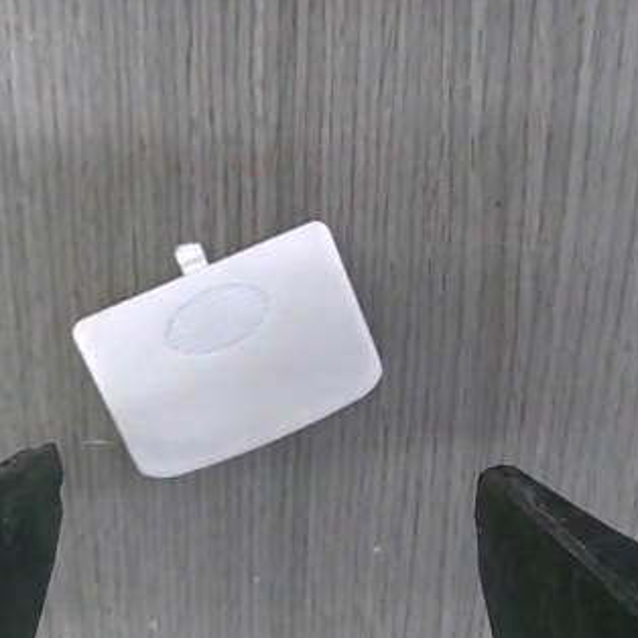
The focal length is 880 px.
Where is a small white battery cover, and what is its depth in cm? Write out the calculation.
Location: (230, 356)
Edges: (104, 396), (353, 289)
Size in the image = √((353 − 104)² + (396 − 289)²) = 271 px
True size ≈ 4.8 cm
Depth = focal length × true size / size in the image = 880 × 4.8 / 271 = 15.6 cm
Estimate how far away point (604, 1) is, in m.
0.152
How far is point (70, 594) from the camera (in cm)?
17.7
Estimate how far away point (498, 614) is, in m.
0.131
